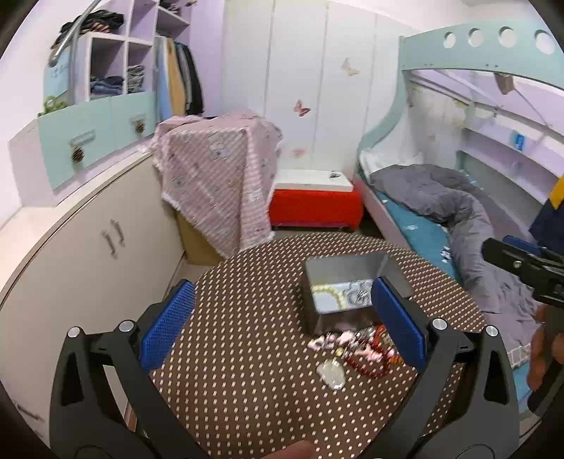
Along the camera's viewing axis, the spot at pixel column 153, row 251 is 89.4 cm out.
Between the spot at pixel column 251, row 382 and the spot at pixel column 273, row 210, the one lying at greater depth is the spot at pixel column 273, row 210.
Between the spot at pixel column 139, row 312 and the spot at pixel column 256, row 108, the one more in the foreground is the spot at pixel column 139, row 312.
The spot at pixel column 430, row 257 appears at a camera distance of 81.7 cm.
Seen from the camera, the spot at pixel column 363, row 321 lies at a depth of 25.6 cm.
